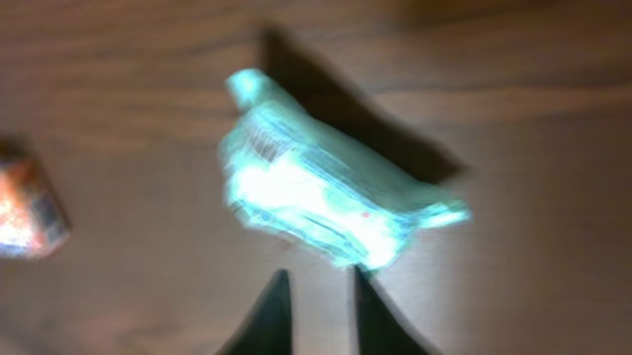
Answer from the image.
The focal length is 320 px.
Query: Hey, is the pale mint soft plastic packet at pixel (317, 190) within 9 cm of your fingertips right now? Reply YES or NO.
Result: YES
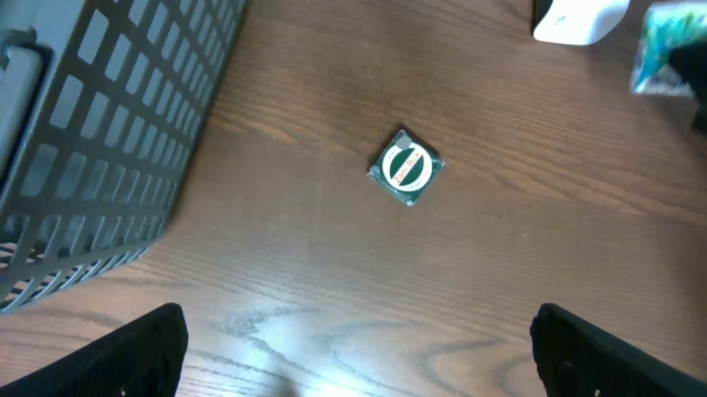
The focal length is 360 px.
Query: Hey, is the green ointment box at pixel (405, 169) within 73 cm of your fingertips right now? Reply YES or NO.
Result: YES
